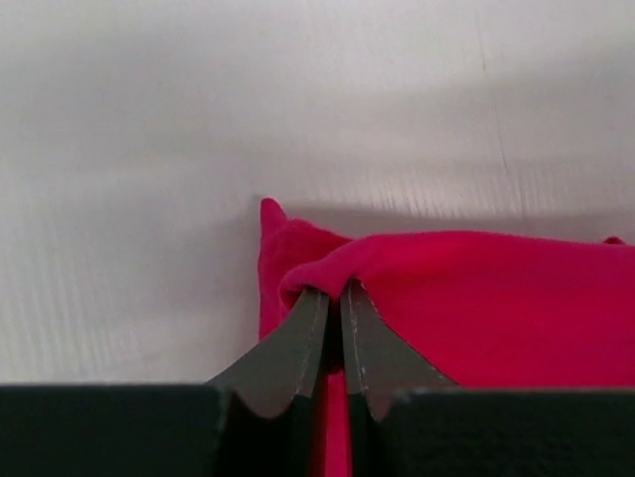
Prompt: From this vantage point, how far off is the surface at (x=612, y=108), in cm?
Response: ~22.0 cm

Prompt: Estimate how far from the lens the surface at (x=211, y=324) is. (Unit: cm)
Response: ~20.4 cm

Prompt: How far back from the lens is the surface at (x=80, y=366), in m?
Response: ~0.200 m

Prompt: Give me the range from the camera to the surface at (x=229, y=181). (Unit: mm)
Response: ~203 mm

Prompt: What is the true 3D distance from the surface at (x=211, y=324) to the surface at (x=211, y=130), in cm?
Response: ~7.3 cm

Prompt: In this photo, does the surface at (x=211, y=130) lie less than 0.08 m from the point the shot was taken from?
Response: No

